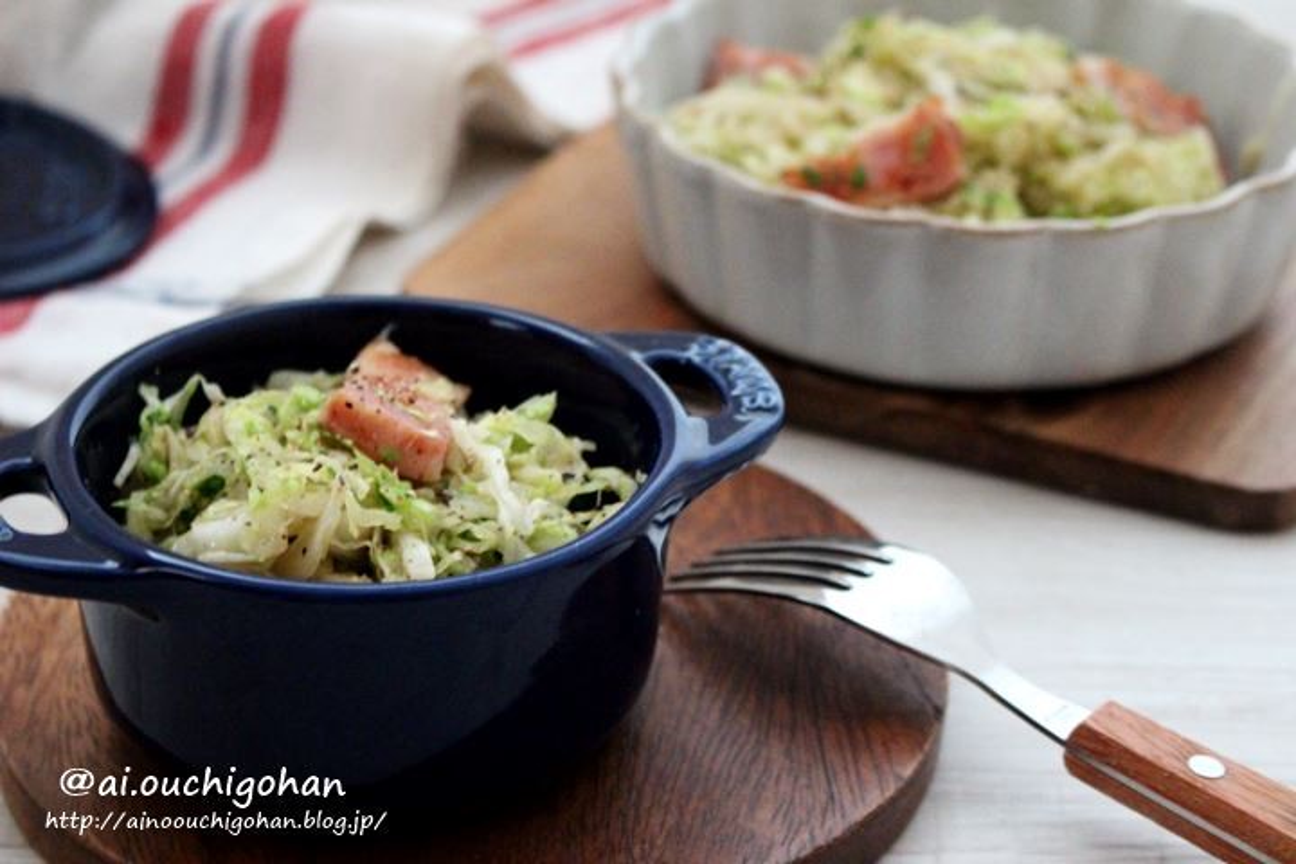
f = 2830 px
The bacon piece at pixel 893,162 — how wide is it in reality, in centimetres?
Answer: The span of the bacon piece at pixel 893,162 from edge to edge is 1.8 cm.
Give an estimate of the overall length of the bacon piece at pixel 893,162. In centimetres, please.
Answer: The real-world length of the bacon piece at pixel 893,162 comes to approximately 4.2 cm.
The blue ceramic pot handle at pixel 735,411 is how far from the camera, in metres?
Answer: Relative to the camera, the blue ceramic pot handle at pixel 735,411 sits at a depth of 0.530 m.
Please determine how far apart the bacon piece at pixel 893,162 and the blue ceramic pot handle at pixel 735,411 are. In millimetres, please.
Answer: In the real scene, the bacon piece at pixel 893,162 and the blue ceramic pot handle at pixel 735,411 are separated by 151 mm, point to point.
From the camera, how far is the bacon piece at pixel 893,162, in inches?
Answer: The bacon piece at pixel 893,162 has a depth from the camera of 26.1 in.
